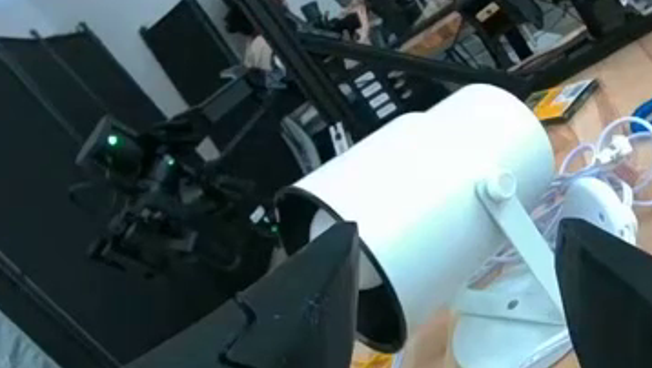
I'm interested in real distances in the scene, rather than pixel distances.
The spot at pixel (478, 250) lies at a distance from the spot at pixel (122, 4) of about 387.5 cm.
The spot at pixel (305, 345) lies at a distance from the spot at pixel (336, 130) of about 74.0 cm.
The spot at pixel (448, 77) lies at a distance from the spot at pixel (631, 272) of about 70.1 cm.
Comparing the spot at pixel (416, 255) with the spot at pixel (305, 345), the object at greater depth is the spot at pixel (416, 255).
